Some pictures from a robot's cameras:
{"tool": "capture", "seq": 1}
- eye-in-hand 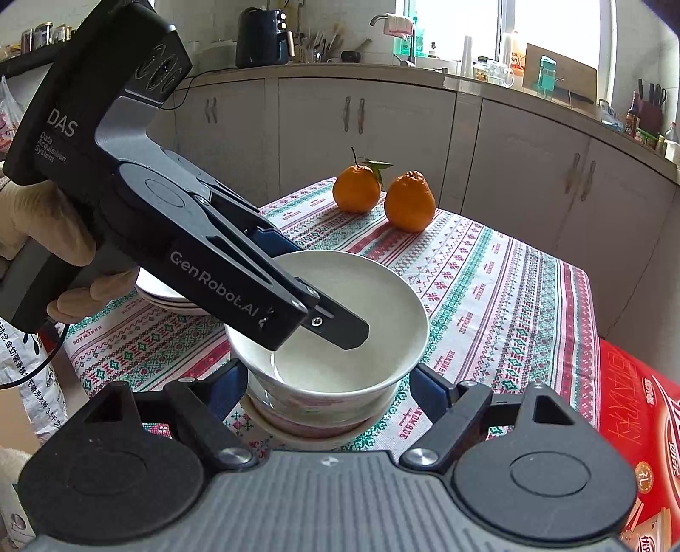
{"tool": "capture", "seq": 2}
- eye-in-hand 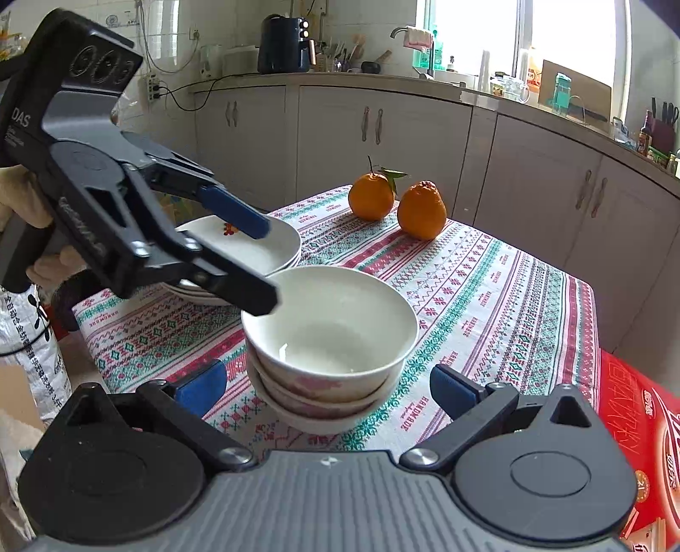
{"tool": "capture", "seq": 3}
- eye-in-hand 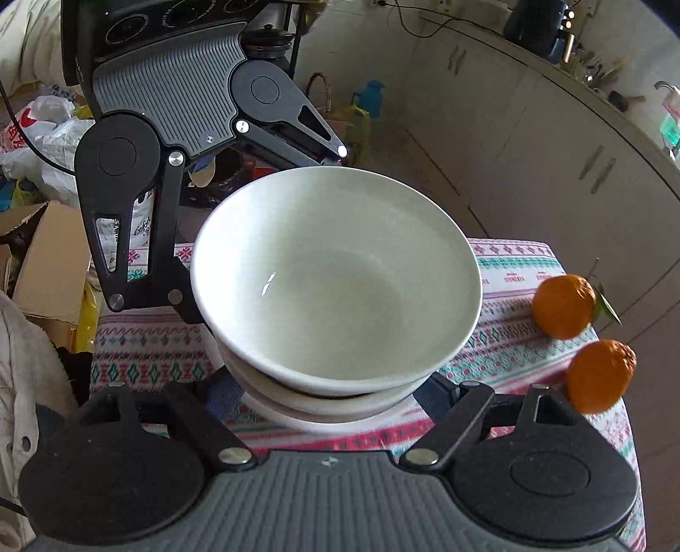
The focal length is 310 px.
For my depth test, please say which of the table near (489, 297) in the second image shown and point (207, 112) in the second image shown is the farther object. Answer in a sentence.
In terms of distance to the camera, between the table near (489, 297) in the second image shown and point (207, 112) in the second image shown the larger belongs to point (207, 112) in the second image shown.
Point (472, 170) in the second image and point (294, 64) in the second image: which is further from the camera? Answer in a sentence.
Ranking point (472, 170) in the second image and point (294, 64) in the second image by depth, the farther comes out as point (294, 64) in the second image.
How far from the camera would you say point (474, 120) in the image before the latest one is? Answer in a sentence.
The range from the camera to point (474, 120) in the image before the latest one is 85.1 centimeters.
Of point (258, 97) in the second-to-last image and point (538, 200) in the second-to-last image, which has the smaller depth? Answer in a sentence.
Out of point (258, 97) in the second-to-last image and point (538, 200) in the second-to-last image, closest to the camera is point (538, 200) in the second-to-last image.
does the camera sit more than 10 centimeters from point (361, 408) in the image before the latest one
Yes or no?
yes
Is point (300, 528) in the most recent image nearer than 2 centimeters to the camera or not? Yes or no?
no
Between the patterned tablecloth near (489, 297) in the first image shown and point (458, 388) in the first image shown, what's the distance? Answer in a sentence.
The distance from the patterned tablecloth near (489, 297) in the first image shown to point (458, 388) in the first image shown is 29.9 centimeters.
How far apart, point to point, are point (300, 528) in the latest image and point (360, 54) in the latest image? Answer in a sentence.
In the real scene, point (300, 528) in the latest image and point (360, 54) in the latest image are separated by 179.1 centimeters, point to point.
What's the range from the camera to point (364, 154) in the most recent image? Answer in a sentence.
The camera is separated from point (364, 154) in the most recent image by 117.9 centimeters.
